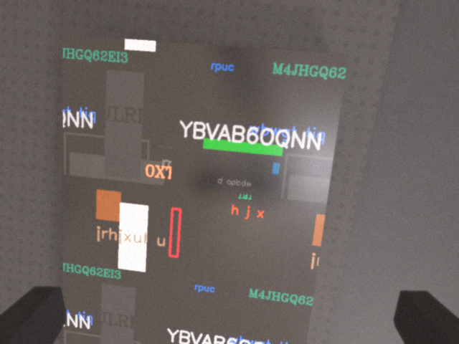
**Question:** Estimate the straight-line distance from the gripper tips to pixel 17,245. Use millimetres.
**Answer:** 209 mm

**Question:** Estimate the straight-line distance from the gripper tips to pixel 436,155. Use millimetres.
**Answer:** 168 mm

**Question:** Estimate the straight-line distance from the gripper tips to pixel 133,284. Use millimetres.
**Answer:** 129 mm

